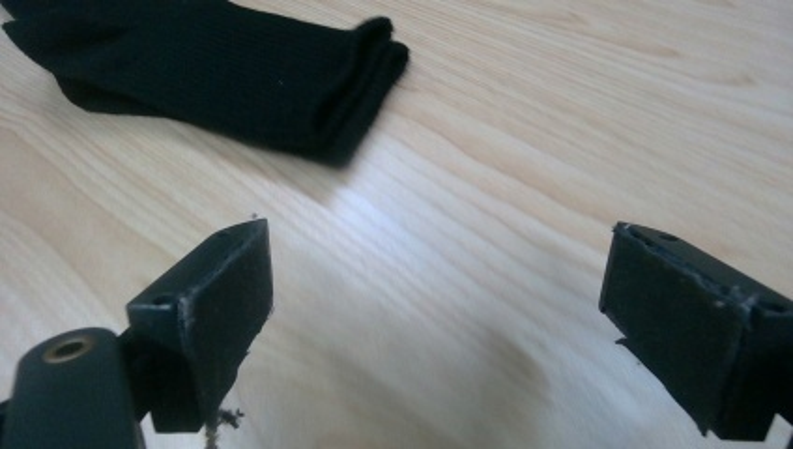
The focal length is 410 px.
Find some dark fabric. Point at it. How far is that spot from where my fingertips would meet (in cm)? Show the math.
Where the fingertips would meet: at (428, 247), depth ~ 11.2 cm
Dark fabric: at (272, 79), depth ~ 17.0 cm
Forward = object depth - fingertip depth = 17.0 - 11.2 = 5.8 cm
Right of the fingertips ~ -6.1 cm
Down from the fingertips ~ -6.7 cm
Total distance = sqrt(forward**2 + right**2 + down**2) = sqrt(5.8**2 + (-6.1)**2 + (-6.7)**2) = 10.8 cm
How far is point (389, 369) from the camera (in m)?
0.119
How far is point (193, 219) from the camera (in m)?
0.146
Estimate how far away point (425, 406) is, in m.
0.114
